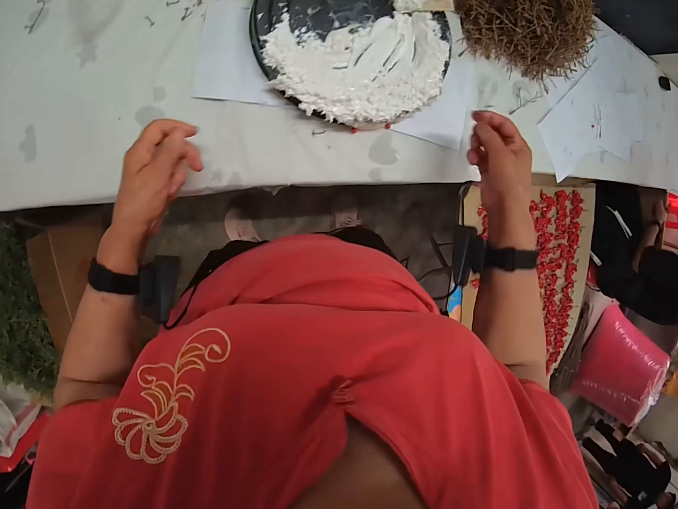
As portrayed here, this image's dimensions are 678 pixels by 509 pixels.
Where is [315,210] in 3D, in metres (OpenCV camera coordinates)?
(-0.085, -0.157, 1.178)

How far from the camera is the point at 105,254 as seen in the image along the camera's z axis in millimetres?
261

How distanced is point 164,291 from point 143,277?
0.03 m

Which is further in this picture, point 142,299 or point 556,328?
point 556,328

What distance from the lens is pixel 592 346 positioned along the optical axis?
1851 millimetres

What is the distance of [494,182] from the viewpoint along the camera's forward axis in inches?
13.35

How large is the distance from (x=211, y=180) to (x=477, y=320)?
382mm

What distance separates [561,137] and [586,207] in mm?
496

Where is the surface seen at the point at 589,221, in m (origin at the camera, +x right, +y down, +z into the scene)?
(0.870, -0.095, 0.896)

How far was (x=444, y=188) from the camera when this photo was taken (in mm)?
1284

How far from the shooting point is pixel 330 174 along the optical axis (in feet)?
1.46

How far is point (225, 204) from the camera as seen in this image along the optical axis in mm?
1161

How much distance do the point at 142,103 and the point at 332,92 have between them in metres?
0.25

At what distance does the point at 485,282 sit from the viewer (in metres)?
0.36

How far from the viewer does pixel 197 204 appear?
111.8 centimetres

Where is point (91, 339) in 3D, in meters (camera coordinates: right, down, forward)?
(-0.231, 0.086, 0.242)

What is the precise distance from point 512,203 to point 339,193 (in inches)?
34.96

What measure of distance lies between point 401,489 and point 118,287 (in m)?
0.29

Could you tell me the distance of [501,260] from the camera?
340 mm
